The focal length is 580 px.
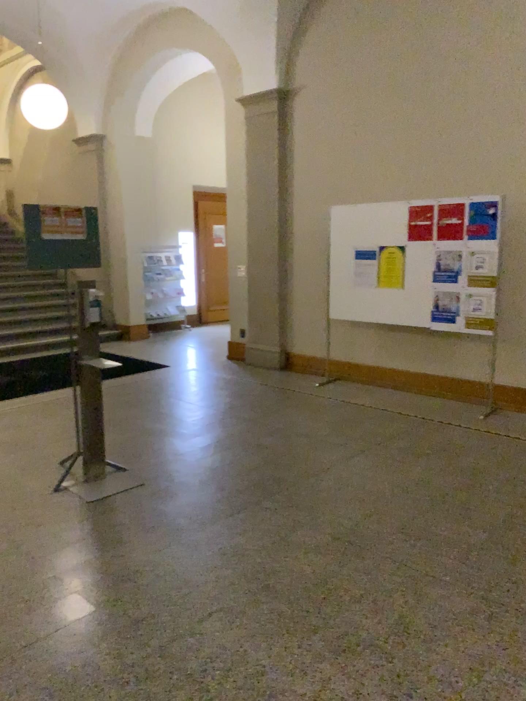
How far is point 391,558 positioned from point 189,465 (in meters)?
1.70

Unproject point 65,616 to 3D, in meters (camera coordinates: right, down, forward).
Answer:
(-0.83, 1.16, 2.48)

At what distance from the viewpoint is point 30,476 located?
397 centimetres

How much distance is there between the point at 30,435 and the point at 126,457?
40.4 inches

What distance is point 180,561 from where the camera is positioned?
9.49ft

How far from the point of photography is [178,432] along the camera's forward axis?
4.80 meters

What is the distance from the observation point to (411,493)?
3.65 meters

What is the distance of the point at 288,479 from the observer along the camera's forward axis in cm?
388

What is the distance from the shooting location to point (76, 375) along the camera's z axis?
12.8 feet

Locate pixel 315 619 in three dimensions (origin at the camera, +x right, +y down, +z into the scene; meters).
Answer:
(0.22, 1.15, 2.44)

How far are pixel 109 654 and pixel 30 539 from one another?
1.10 meters

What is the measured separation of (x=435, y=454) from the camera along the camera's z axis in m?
4.27

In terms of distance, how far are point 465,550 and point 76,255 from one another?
2917 mm

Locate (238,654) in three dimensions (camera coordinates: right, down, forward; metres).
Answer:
(-0.09, 1.19, 2.23)

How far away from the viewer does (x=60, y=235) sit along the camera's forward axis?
381 centimetres

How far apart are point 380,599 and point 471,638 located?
399 mm

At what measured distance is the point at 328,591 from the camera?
2.63 meters
